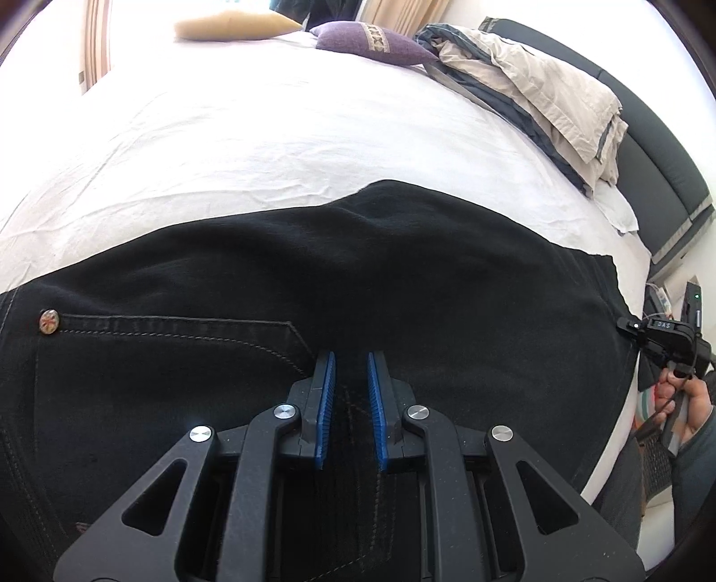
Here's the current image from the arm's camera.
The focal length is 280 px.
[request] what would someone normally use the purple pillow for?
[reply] it's for resting your head or leaning on.
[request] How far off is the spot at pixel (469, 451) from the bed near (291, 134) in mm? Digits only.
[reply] 308
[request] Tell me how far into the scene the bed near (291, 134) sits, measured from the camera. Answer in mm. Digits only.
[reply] 264
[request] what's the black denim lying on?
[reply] the black denim is lying on a bed with a white sheet.
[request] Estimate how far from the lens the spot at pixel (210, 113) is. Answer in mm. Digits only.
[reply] 256
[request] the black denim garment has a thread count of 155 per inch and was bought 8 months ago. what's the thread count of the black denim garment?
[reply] 155 per inch
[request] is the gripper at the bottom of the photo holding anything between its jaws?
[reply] no, nothing between them
